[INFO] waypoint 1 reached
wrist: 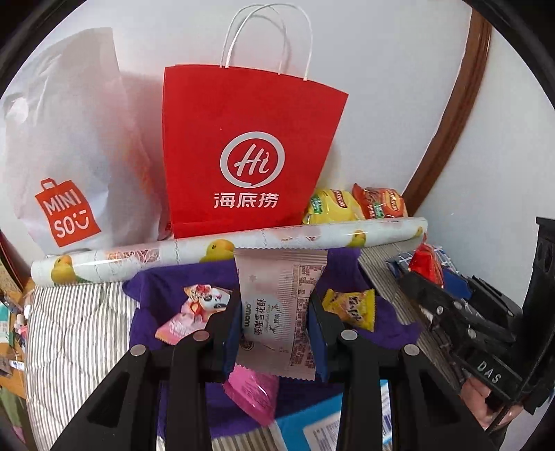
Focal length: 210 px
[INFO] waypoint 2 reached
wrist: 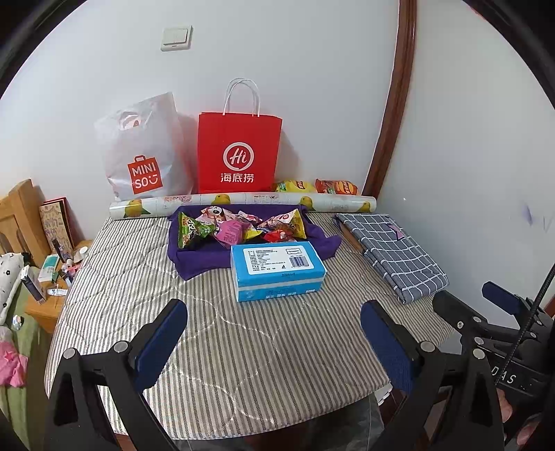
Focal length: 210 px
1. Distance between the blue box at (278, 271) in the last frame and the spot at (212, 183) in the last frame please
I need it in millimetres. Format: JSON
{"value_mm": 368}
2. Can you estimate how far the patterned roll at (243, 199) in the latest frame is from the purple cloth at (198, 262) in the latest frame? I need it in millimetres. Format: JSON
{"value_mm": 251}
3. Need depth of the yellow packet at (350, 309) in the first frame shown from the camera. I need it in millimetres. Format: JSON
{"value_mm": 255}
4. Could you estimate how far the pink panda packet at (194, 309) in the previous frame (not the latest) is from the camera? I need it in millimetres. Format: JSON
{"value_mm": 210}
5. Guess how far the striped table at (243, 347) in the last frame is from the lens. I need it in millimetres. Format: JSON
{"value_mm": 281}
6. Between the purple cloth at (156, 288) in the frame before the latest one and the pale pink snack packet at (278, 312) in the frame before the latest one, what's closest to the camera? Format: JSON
{"value": "pale pink snack packet"}
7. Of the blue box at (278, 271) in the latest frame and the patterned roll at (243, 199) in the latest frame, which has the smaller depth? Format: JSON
{"value": "blue box"}
